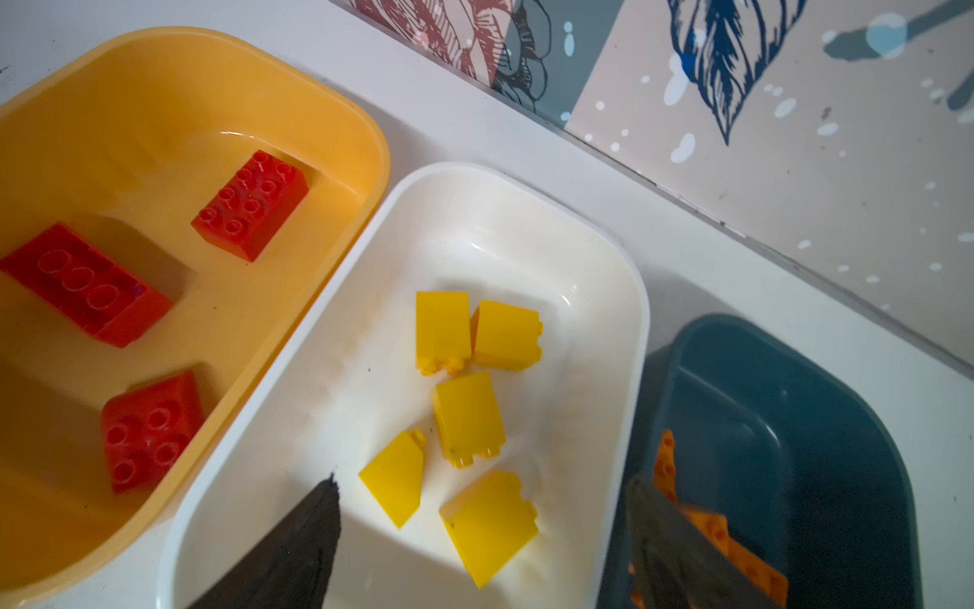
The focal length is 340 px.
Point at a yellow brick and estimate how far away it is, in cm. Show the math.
Pixel: (491, 528)
Endpoints: (457, 551), (523, 499)
Apparent span = sqrt((523 - 457)^2 + (551 - 499)^2) = 84 px
Actual span: about 4.0 cm
Distance = focal length * actual span / apparent span = 340 * 4.0 / 84 = 16.2 cm
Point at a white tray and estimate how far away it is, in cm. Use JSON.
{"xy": [500, 226], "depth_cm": 23.3}
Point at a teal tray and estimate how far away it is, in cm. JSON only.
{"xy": [843, 421], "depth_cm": 22.4}
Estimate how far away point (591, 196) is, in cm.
31.3
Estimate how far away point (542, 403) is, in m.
0.230
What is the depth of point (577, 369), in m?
0.236
